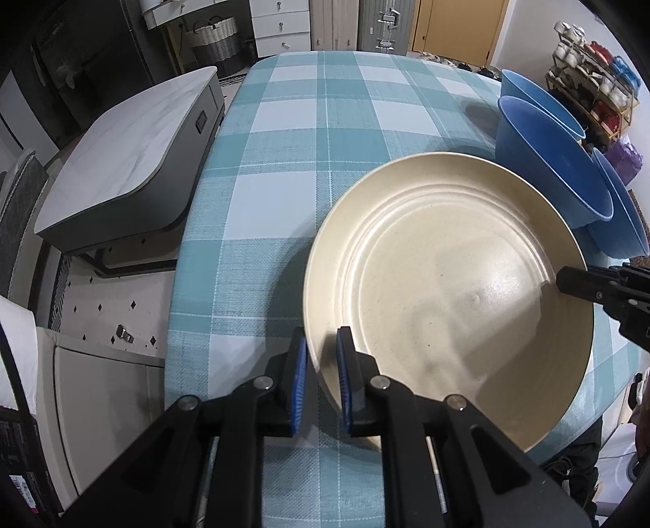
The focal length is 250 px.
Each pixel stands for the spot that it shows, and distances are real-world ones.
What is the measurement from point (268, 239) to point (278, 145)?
11.4 centimetres

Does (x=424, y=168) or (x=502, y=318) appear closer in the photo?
(x=502, y=318)

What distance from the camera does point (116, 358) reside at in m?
0.215

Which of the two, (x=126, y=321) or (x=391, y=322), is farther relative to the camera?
(x=126, y=321)

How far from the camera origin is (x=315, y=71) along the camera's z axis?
31.4 centimetres

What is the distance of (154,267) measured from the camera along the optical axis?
642mm

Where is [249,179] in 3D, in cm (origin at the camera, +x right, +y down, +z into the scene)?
(-6.7, -8.3, 21.2)

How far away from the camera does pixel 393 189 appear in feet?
0.500

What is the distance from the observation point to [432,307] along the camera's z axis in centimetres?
13.3

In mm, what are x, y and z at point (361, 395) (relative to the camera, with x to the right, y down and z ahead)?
(12, 40, 71)

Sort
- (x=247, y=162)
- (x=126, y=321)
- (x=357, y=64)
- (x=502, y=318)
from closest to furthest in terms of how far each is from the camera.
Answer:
(x=502, y=318) < (x=247, y=162) < (x=357, y=64) < (x=126, y=321)

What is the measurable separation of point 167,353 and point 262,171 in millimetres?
177

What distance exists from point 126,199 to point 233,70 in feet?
4.848

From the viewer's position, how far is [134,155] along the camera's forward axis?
38.0 cm

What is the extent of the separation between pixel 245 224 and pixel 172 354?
0.116 m

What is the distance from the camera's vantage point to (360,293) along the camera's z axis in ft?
0.451

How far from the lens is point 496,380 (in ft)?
0.366

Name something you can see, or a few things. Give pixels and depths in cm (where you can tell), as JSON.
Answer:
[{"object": "low grey cabinet", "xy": [130, 162], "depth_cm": 37.3}, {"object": "table", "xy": [325, 171], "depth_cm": 21.4}, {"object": "wicker basket", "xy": [213, 39]}]
